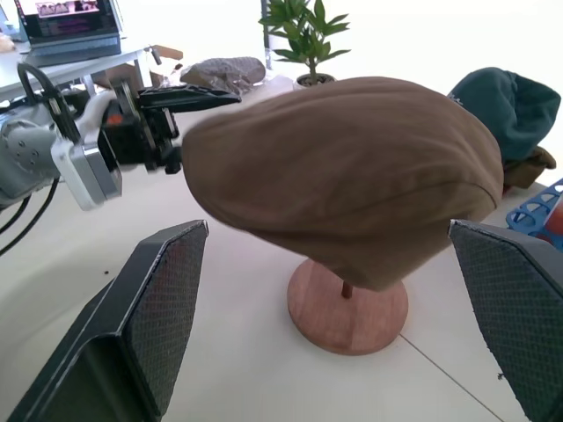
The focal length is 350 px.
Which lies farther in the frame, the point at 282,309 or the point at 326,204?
the point at 282,309

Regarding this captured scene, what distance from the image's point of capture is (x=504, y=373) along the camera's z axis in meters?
0.078

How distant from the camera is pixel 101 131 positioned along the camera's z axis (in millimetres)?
273

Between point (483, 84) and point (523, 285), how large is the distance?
1.893ft

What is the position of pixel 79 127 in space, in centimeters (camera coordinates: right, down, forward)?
(-15.5, -6.5, 26.7)

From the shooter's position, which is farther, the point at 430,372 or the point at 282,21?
the point at 282,21

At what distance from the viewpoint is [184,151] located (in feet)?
0.859

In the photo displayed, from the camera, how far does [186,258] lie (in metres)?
0.086

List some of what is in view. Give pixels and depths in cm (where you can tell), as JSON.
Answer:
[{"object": "brown cap", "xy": [352, 176], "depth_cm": 21.3}, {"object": "wooden hat stand", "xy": [348, 309], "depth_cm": 39.7}, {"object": "white table", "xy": [237, 352]}]

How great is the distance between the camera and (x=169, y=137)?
1.022ft

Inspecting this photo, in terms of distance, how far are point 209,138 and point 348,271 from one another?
140mm

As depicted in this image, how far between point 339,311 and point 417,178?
23.4 centimetres

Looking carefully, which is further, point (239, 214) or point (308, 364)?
point (308, 364)

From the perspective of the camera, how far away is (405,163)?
20.6 cm

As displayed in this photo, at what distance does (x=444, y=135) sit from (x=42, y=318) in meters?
0.467

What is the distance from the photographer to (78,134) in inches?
10.29

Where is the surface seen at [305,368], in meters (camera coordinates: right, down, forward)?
(0.028, 0.164, 0.357)

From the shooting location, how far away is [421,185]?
0.668 ft
